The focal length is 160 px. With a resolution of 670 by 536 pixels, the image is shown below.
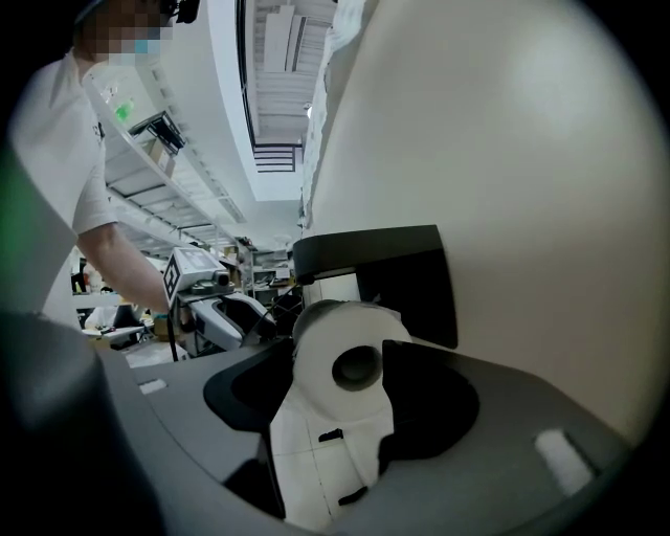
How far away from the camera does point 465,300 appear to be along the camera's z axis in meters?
0.09

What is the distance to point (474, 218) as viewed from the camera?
0.258ft

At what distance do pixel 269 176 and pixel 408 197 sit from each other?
11.273 ft

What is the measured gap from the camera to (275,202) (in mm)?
2816

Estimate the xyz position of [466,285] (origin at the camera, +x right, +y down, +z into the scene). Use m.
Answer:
(0.089, 0.014, 0.090)

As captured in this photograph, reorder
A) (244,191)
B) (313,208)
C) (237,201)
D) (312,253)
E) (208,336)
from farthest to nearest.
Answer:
(237,201) > (244,191) > (313,208) > (208,336) > (312,253)

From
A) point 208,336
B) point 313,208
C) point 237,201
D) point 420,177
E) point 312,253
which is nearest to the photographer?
point 312,253

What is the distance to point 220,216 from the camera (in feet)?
10.54

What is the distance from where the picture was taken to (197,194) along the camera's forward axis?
2.34 meters

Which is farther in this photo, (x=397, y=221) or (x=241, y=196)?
(x=241, y=196)

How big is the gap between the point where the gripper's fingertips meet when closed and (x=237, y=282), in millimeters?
2981

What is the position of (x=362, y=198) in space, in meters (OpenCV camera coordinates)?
(0.040, -0.101, 0.227)

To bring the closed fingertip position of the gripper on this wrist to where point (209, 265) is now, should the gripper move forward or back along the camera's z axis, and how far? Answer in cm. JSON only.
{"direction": "forward", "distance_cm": 11.0}

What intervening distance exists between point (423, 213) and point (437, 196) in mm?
19

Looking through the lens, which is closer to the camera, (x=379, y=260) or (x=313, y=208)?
(x=379, y=260)

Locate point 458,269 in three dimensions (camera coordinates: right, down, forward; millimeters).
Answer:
(86, 3, 96)

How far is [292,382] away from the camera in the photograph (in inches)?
3.29

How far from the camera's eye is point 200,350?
17.9 centimetres

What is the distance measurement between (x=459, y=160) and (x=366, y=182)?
14.2 cm

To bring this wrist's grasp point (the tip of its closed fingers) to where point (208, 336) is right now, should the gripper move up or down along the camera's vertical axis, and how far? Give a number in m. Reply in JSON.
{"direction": "down", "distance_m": 0.033}

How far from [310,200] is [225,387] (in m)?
0.81

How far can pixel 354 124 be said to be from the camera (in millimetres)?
217

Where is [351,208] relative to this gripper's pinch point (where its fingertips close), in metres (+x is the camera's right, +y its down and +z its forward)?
(0.034, -0.156, 0.172)

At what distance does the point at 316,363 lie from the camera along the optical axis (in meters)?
0.09

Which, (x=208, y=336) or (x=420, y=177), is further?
(x=208, y=336)

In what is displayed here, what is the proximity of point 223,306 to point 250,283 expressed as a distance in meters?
3.62

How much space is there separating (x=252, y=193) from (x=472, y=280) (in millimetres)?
3114
